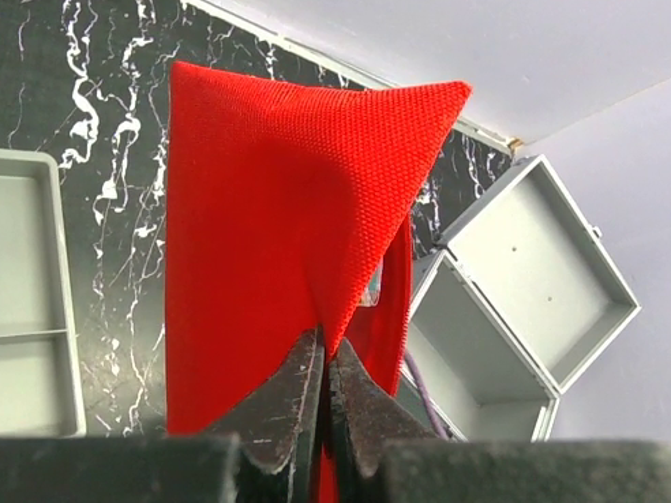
Give me the range from the camera to the spot at (576, 338).
~69.6 centimetres
I want to know how far the spot at (457, 270) is from the camera.
~59.7 centimetres
What distance separates the spot at (231, 293) from the camera?
~16.6 centimetres
Let me check the distance from the spot at (22, 123) to the spot at (310, 443).
~49.1 centimetres
Depth of the spot at (71, 22) from the viewer?
~52.3 centimetres
Of the two, the spot at (22, 123) and the spot at (310, 443), which is closest to the camera?
the spot at (310, 443)
